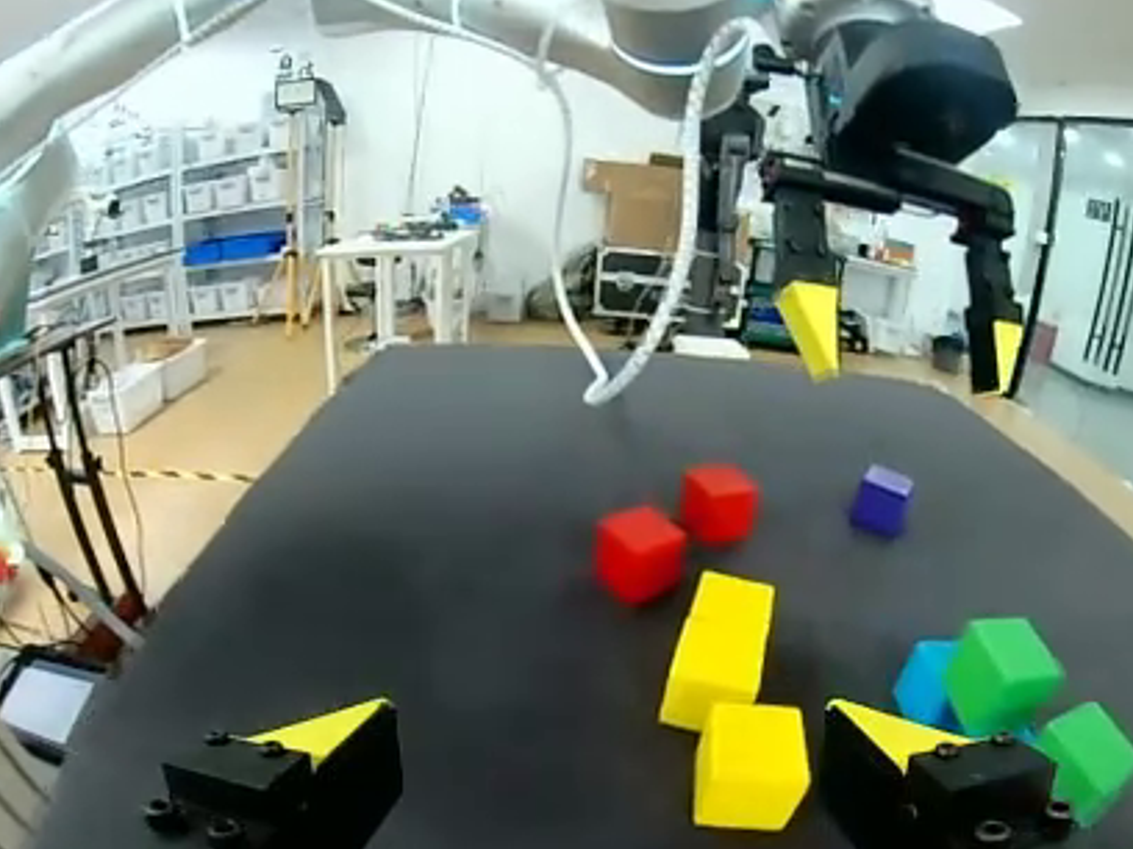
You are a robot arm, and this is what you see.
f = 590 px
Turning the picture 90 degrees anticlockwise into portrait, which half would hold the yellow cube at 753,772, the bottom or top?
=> Top
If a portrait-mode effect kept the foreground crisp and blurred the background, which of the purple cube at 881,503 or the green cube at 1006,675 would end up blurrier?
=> The purple cube
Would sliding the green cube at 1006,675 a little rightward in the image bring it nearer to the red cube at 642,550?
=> No
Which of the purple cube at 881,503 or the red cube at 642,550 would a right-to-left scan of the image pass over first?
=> The purple cube
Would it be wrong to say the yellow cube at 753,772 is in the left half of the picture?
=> Yes
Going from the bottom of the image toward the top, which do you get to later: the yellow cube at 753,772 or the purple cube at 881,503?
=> The purple cube
